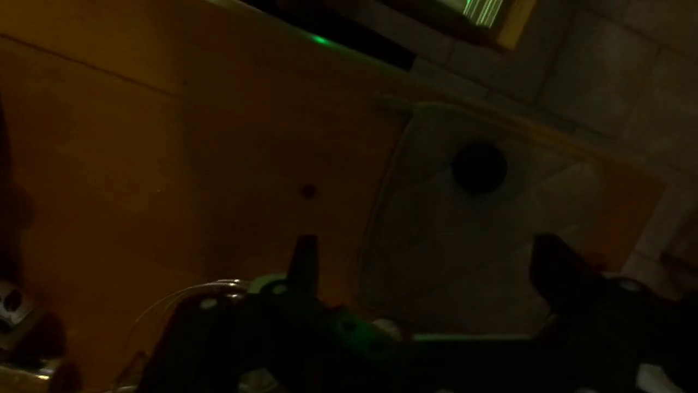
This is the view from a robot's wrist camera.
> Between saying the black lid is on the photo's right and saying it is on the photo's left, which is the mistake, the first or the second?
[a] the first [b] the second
[b] the second
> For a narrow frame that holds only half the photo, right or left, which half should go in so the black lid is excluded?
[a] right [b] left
[b] left
